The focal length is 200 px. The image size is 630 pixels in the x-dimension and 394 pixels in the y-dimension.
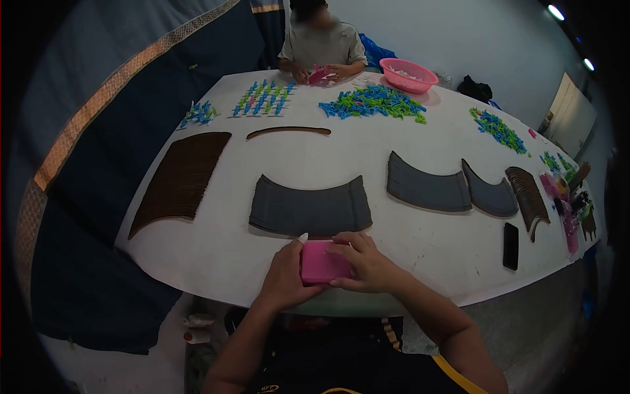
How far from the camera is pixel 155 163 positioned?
1.988ft

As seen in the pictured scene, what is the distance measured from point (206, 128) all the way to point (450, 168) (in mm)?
945

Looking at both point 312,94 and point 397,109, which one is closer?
point 397,109

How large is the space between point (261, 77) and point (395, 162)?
862 millimetres

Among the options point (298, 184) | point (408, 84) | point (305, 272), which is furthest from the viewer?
point (408, 84)

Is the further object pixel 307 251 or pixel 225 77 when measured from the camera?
pixel 225 77

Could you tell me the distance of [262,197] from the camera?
52.2 cm

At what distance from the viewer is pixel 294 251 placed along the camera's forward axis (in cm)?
37.7

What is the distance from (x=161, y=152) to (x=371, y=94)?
0.936 meters

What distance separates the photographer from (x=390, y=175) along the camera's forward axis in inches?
22.11

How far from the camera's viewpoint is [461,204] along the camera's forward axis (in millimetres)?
501

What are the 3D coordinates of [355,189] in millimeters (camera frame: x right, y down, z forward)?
(111, -26, 533)

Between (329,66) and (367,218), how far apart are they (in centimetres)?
76.1

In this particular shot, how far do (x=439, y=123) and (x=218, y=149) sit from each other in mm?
916

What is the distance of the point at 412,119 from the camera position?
2.403 ft

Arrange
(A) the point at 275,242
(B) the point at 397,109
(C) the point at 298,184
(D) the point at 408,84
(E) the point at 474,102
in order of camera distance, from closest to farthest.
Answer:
(A) the point at 275,242
(C) the point at 298,184
(B) the point at 397,109
(D) the point at 408,84
(E) the point at 474,102

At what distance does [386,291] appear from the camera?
34.6 cm

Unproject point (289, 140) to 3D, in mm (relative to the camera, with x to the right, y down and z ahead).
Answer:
(-82, -196, 650)

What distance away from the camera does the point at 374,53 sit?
1.722 metres

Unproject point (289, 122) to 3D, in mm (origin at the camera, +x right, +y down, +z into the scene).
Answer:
(-92, -282, 704)

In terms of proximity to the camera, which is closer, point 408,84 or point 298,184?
point 298,184

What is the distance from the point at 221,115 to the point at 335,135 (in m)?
0.522

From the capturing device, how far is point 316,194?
1.722 ft
